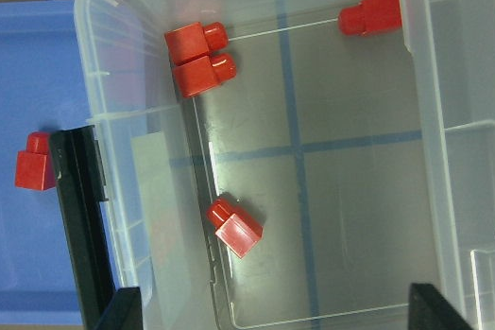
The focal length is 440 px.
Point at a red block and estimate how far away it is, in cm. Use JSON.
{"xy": [33, 165], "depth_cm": 43.8}
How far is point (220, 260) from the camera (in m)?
0.47
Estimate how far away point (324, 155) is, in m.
0.45
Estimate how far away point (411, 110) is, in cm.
44.4
